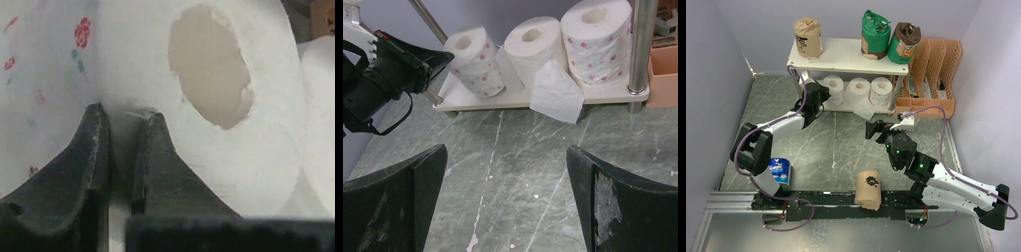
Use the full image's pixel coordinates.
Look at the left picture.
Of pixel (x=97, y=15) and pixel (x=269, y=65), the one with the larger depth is pixel (x=269, y=65).
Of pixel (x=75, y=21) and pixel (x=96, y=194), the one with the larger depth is pixel (x=75, y=21).
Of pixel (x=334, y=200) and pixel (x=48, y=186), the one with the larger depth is pixel (x=334, y=200).
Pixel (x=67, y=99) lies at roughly 15 centimetres from the camera.
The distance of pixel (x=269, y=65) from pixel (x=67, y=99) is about 8 centimetres.
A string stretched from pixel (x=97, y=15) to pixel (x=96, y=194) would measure 7 centimetres.
